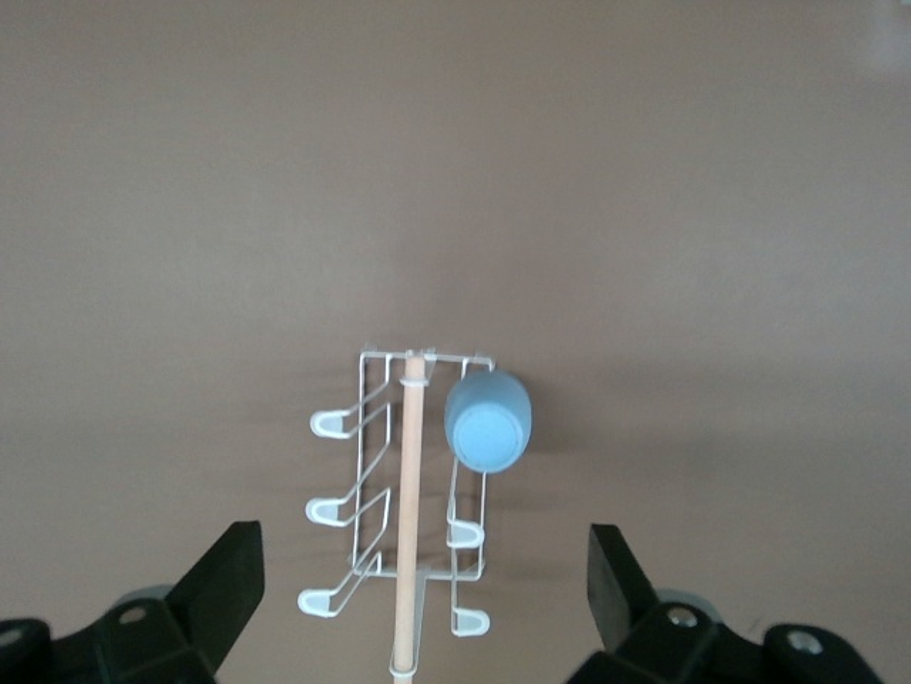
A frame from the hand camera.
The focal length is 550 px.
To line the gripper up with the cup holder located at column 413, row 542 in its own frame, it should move 24 mm left and 99 mm down.
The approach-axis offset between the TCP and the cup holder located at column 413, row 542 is 227 mm.
